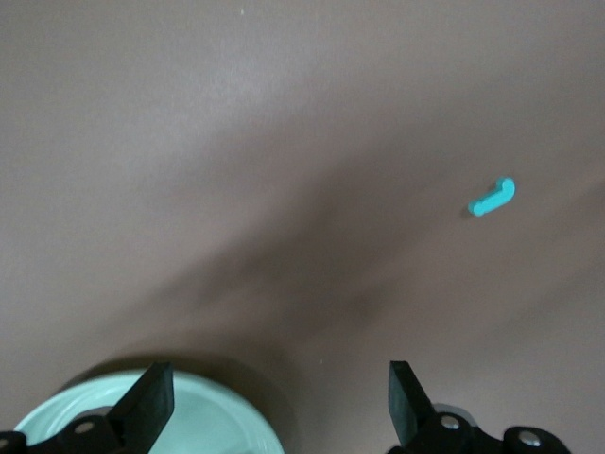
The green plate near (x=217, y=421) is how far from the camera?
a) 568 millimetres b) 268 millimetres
b)
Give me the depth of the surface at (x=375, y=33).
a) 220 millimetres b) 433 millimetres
a)
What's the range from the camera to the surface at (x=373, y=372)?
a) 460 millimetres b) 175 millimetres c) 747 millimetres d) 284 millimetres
d)
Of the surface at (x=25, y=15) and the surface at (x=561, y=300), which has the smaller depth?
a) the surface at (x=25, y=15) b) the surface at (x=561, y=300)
a)
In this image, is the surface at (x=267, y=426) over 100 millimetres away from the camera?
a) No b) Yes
b)
